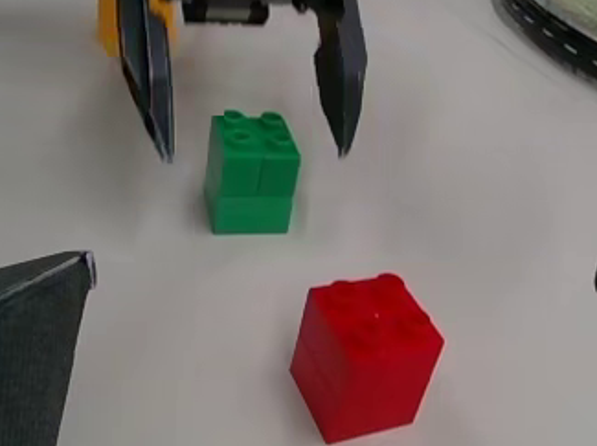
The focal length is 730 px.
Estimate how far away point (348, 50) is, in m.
0.286
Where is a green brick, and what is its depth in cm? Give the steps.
Position in the image: (232, 213)
Opposite edges: (209, 214), (290, 216)
Apparent size = √((290 - 209)² + (216 - 214)²) = 81 px
Physical size ≈ 3.1 cm
Depth = focal length × physical size / apparent size = 730 × 3.1 / 81 = 27.9 cm
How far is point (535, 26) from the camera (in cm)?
51.8
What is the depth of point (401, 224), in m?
0.300
